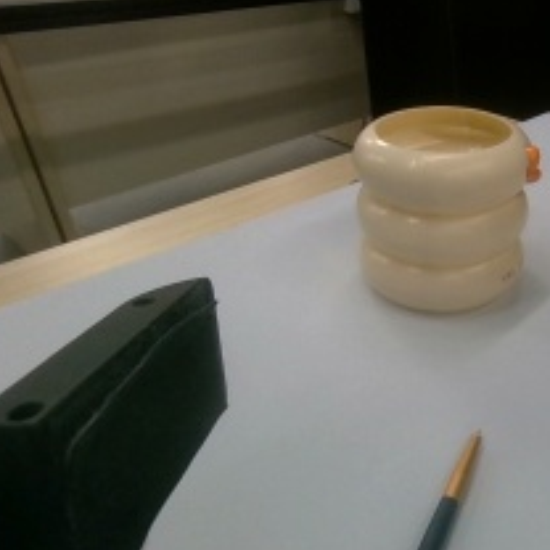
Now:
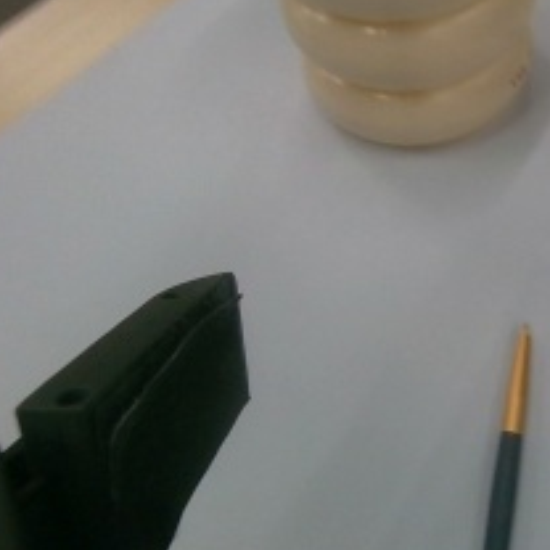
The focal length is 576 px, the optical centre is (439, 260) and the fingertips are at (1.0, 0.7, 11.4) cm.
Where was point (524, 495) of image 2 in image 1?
[452, 549]
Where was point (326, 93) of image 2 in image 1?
[372, 268]
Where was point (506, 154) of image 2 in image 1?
[493, 328]
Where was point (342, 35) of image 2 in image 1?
[393, 223]
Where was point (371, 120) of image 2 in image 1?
[398, 285]
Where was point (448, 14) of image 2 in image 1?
[464, 215]
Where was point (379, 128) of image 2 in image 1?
[402, 291]
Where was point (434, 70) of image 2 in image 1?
[449, 251]
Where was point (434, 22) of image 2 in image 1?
[454, 219]
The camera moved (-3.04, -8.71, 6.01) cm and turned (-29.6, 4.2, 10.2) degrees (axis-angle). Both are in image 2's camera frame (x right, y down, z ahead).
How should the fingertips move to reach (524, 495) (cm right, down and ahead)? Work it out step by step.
Same point in image 1: (452, 549)
Lens distortion: small
Without the rotation = (452, 549) rotated by (29.6, -4.2, -10.2) degrees = (430, 229)
Parallax in y = 229 - 495 = -266 px
Pixels from centre = 229 - 260 = -31 px
Depth = (focal length × move down - pixels from centre × move ahead) / parallax = (576 × (-8.71) - (-31) × 6.01) / (-266) = (-5016.96 - (-186.31)) / (-266) = -4830.65 / (-266) = 18.2 cm
Right of the camera = (x - centre x) × depth / focal length = (524 - 439) × 18.2 / 576 = 2.7 cm
Down from the camera = (y - centre y) × depth / focal length = (495 - 260) × 18.2 / 576 = 7.4 cm
Offset = (right, down, depth) - fingertips = (2.7, 7.4, 18.2) - (1.0, 0.7, 11.4) = (1.7, 6.7, 6.8) cm
Between the fingers? no
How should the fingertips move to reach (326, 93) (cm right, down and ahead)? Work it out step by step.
Same point in image 1: (372, 268)
Lens distortion: small
Without the rotation = (372, 268) rotated by (29.6, -4.2, -10.2) degrees = (289, -38)
Parallax in y = -38 - 93 = -131 px
Pixels from centre = -38 - 260 = -298 px
Depth = (focal length × move down - pixels from centre × move ahead) / parallax = (576 × (-8.71) - (-298) × 6.01) / (-131) = (-5016.96 - (-1790.98)) / (-131) = -3225.98 / (-131) = 24.6 cm
Right of the camera = (x - centre x) × depth / focal length = (326 - 439) × 24.6 / 576 = -4.8 cm
Down from the camera = (y - centre y) × depth / focal length = (93 - 260) × 24.6 / 576 = -7.1 cm
Offset = (right, down, depth) - fingertips = (-4.8, -7.1, 24.6) - (1.0, 0.7, 11.4) = (-5.8, -7.8, 13.2) cm
Between the fingers? no
